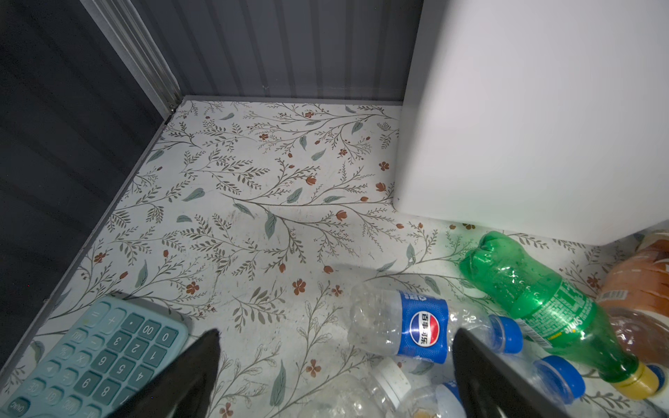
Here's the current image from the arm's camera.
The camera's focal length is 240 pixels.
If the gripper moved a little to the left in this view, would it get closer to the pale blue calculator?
yes

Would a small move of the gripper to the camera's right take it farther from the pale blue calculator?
yes

